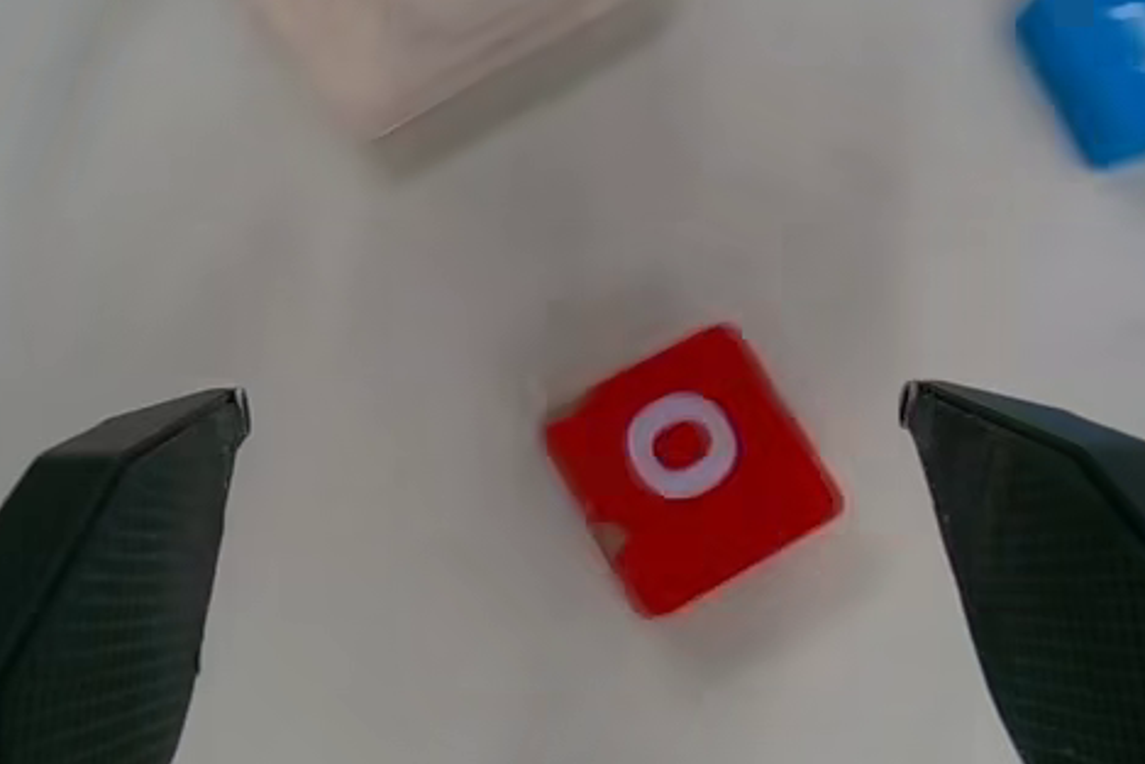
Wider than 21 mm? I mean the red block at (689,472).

yes

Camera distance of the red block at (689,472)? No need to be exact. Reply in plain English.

That's 143 mm.

